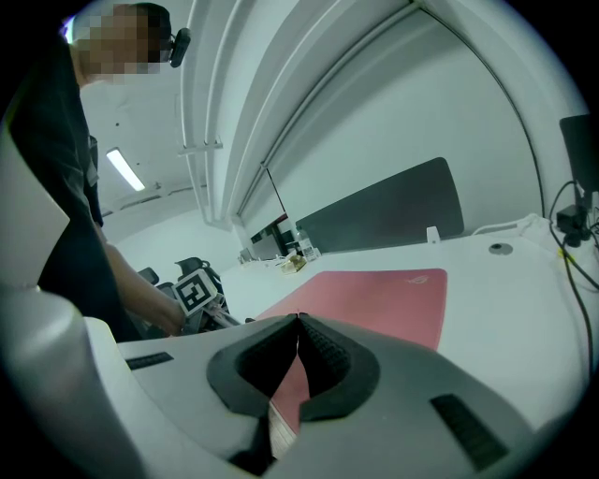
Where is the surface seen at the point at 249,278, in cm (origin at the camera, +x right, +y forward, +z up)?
(-38.3, 105.9, -28.4)

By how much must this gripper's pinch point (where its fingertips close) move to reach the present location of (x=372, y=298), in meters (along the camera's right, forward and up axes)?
(0.174, 0.182, -0.076)

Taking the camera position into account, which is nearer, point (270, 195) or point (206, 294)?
point (206, 294)

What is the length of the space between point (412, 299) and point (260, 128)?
1.333 m

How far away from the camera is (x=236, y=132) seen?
1.034m

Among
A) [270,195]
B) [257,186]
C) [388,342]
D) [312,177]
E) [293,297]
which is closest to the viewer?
[388,342]

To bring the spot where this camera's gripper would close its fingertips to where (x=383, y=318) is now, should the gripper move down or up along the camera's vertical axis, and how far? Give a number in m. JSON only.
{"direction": "down", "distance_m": 0.088}

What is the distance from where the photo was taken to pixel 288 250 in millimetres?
2245

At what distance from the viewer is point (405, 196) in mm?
385

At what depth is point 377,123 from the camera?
20.53 inches

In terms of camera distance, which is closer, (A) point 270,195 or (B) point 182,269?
(B) point 182,269

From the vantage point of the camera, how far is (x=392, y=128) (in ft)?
1.593

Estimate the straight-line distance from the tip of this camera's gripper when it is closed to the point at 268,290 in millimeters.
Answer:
580

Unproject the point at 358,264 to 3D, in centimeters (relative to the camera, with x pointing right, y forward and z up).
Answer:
(22.5, 50.1, -8.3)

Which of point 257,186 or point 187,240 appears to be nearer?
point 257,186

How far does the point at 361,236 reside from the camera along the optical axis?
1.896 feet

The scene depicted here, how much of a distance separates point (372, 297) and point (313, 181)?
0.925m

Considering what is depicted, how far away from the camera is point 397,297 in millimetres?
250

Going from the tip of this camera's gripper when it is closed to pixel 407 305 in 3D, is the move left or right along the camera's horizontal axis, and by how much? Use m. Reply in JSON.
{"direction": "right", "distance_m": 0.213}

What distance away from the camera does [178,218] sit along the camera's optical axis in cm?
291.6

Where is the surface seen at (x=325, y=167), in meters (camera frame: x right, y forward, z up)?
(0.180, 0.881, 0.498)

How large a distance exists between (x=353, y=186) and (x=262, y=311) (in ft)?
2.621

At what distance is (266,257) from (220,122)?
5.045ft

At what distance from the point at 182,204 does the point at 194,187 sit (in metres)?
2.142

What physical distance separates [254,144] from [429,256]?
4.651ft

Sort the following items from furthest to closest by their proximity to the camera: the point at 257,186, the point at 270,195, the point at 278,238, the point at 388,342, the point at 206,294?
the point at 278,238
the point at 257,186
the point at 270,195
the point at 206,294
the point at 388,342

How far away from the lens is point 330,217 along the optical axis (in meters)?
0.668
